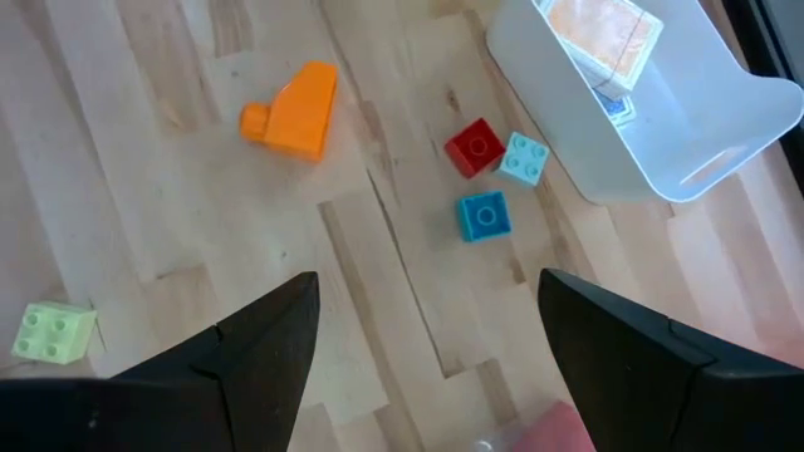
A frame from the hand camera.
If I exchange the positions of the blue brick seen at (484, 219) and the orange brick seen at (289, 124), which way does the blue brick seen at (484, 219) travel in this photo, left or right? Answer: left
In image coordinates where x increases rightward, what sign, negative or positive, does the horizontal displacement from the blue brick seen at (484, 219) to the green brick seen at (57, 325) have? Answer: negative
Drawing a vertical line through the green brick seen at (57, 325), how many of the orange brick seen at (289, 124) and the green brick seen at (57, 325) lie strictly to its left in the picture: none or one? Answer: none
